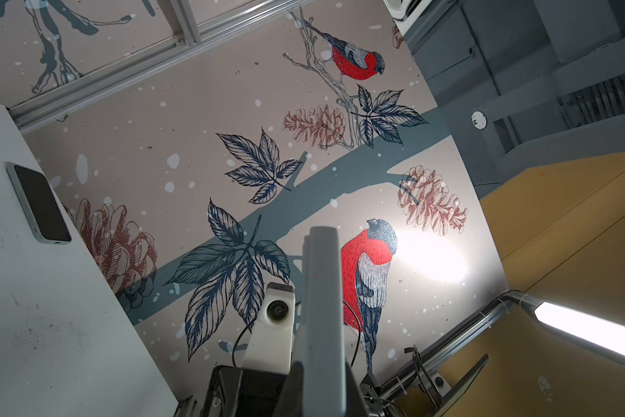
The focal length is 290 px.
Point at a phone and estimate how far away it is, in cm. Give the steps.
Pixel: (33, 190)
Edge pixels: (23, 167), (55, 243)
Size in the image = sqrt((55 - 23)^2 + (243 - 167)^2) = 82 px
True size: about 15.3 cm
Depth = focal length * true size / size in the image = 290 * 15.3 / 82 = 54.1 cm
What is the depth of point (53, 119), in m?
0.665
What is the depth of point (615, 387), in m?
1.014
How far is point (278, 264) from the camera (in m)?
0.747
